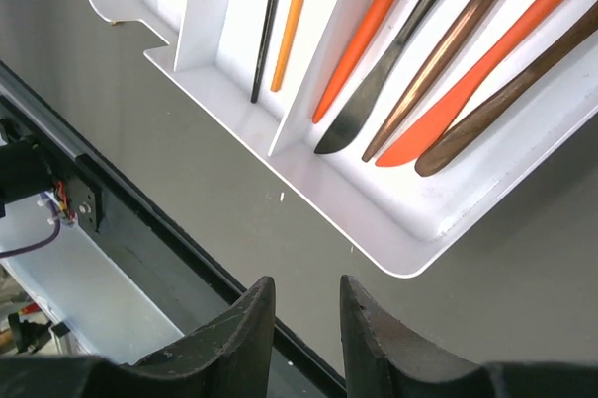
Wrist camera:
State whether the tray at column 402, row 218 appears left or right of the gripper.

right

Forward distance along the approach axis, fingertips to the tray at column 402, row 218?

67 mm

